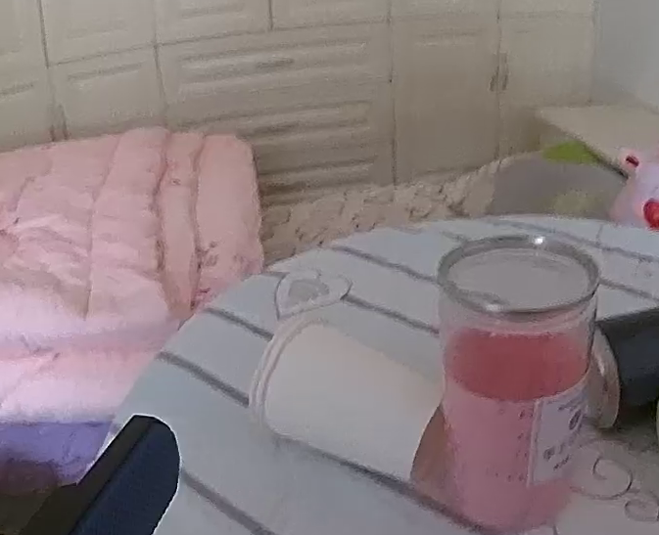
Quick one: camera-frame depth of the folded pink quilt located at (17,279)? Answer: Close to 0.86 m.
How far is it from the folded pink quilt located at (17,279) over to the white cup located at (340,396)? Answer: The distance is about 0.76 m.
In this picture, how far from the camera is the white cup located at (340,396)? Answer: The camera is 0.30 m from the white cup located at (340,396).
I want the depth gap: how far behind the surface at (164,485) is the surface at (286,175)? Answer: Something like 2.01 m.
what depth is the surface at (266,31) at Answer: Looks like 1.88 m.
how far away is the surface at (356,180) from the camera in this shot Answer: Close to 2.16 m.
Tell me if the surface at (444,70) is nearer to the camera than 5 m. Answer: yes
